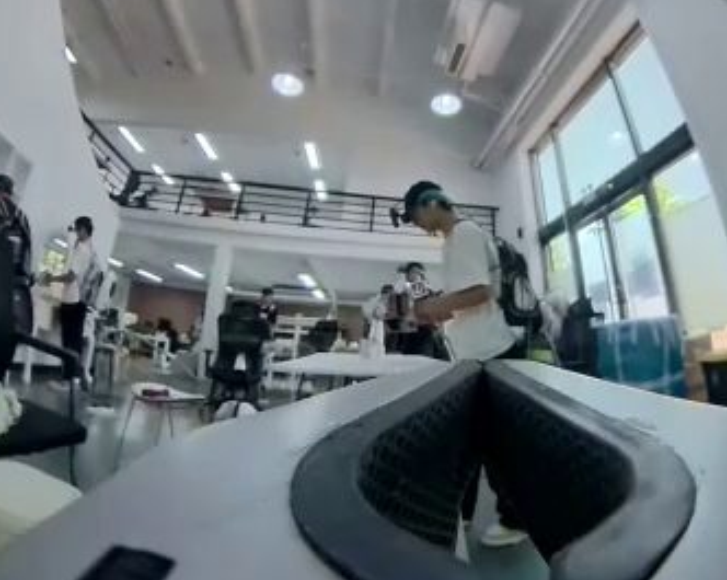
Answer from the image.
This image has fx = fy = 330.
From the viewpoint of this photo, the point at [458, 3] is 296.6 centimeters away.
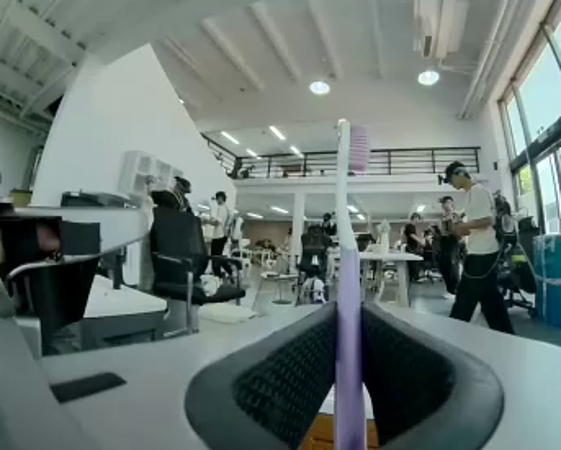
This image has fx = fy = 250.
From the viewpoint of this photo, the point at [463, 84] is 431.7 centimeters away.
